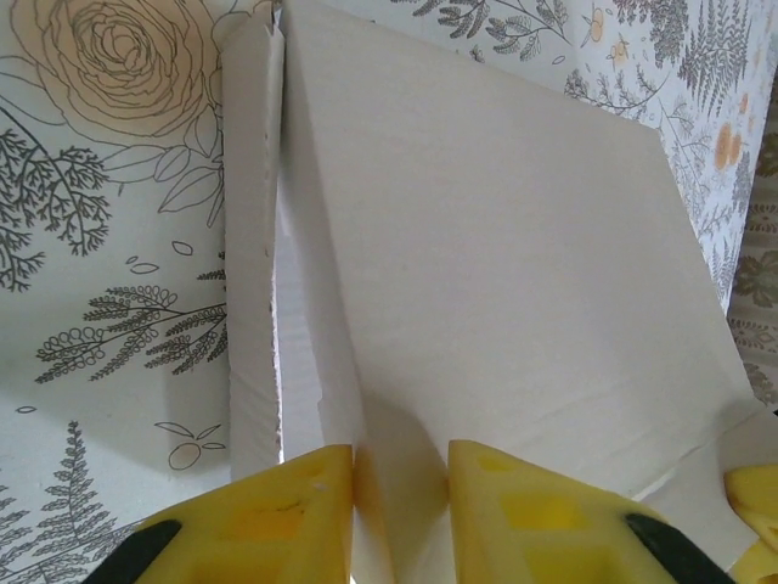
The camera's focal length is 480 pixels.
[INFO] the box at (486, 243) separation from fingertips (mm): 60
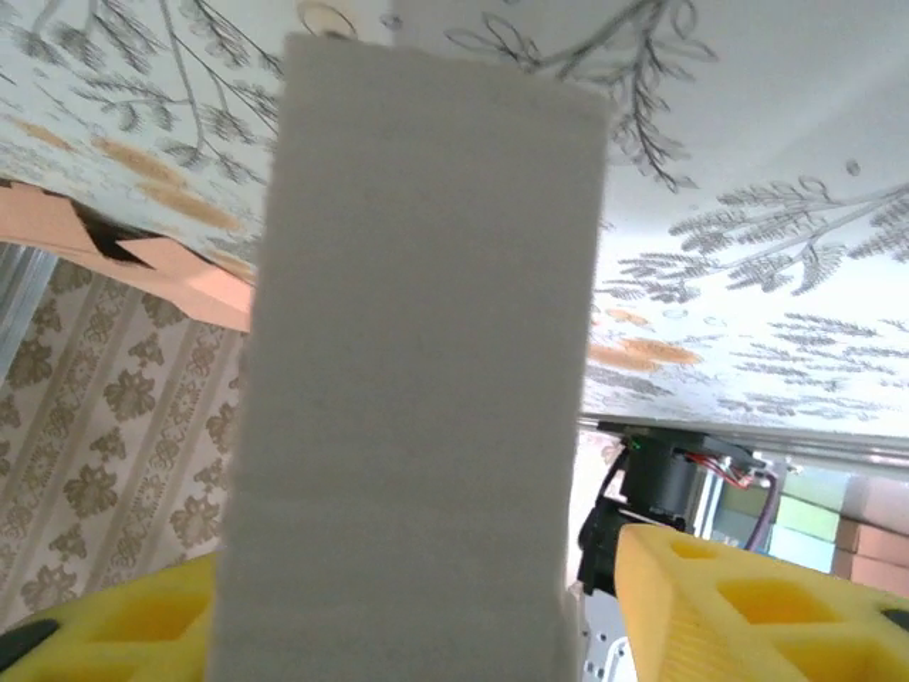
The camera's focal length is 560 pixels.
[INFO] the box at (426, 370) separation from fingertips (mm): 53
